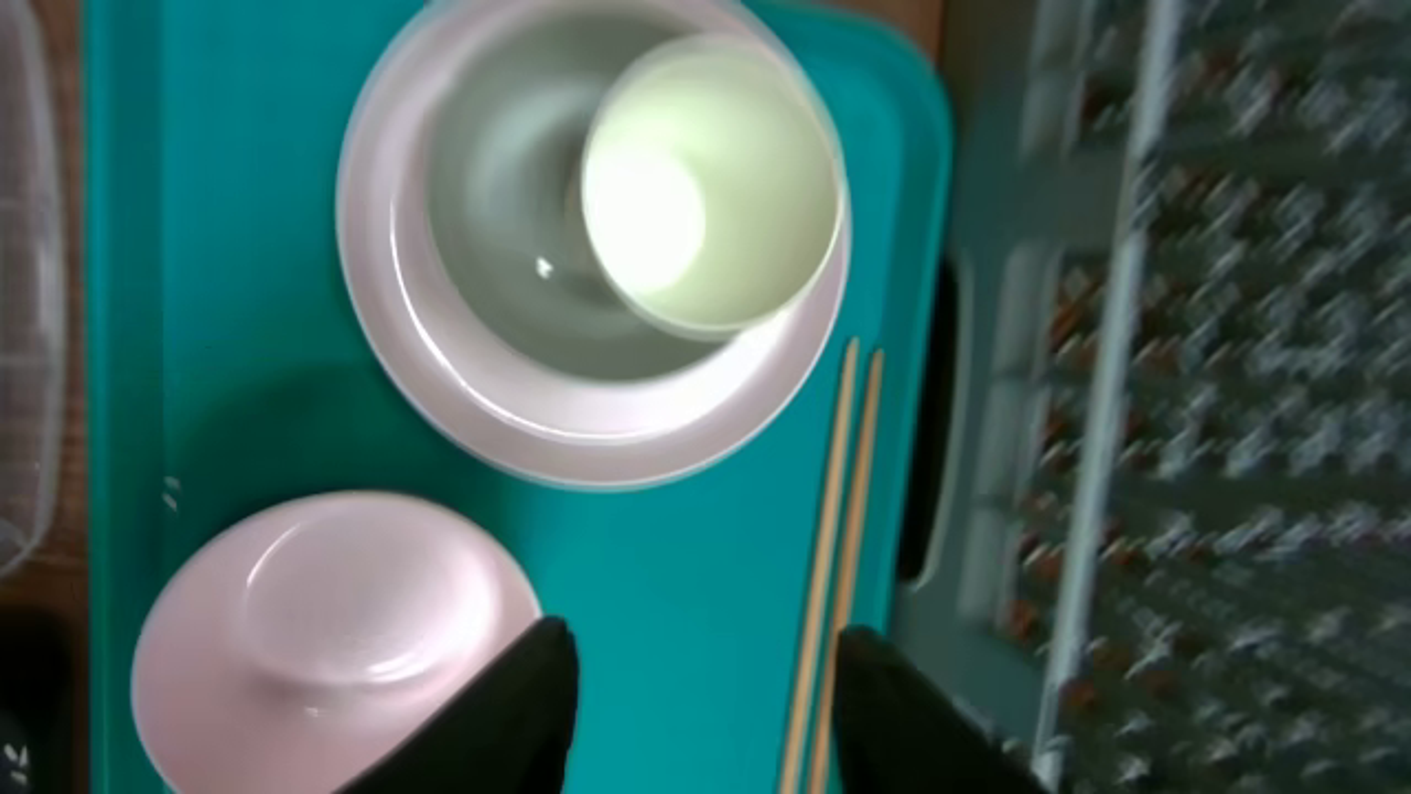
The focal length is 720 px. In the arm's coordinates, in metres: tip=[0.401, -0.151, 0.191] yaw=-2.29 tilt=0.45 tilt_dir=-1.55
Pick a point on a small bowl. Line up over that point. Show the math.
Small bowl: at (345, 607)
Spot straight below the gripper: (535, 411)
Gap right in the image ≈ -0.070 m
Gap up in the image ≈ -0.067 m
Image right, in the arm's axes = (cos(yaw), sin(yaw)) = (cos(-2.29), sin(-2.29)) = (-0.659, -0.752)
Image up, in the arm's axes = (-sin(yaw), cos(yaw)) = (0.752, -0.659)
Move = gap right × image right + gap up × image up = -0.070 × (-0.659, -0.752) + (-0.067) × (0.752, -0.659) = (-0.004, 0.097) m
New position = tip + move = (0.401, -0.151) + (-0.004, 0.097) = (0.397, -0.054) m
Distance to move = √((-0.004)² + 0.097²) = 0.097 m
Already lined up (within 0.02 m)? 0.097 ≥ 0.02, so no
